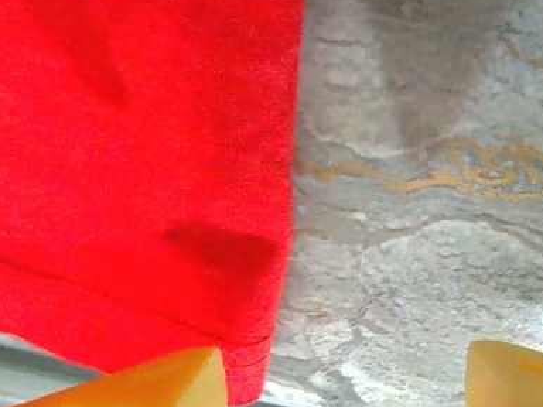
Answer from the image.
For this image, determine the depth of point (458, 38). about 6.9 cm
Can you tell how far point (424, 120) is from the camera? about 7.9 cm
How far back from the lens is point (514, 177)? about 8.1 cm
Is point (195, 334) less than 30 cm out from the lens? yes
i need the depth for point (465, 236) about 9.2 cm
What's nearer the camera in this picture, point (98, 342) or point (109, 57)? point (109, 57)
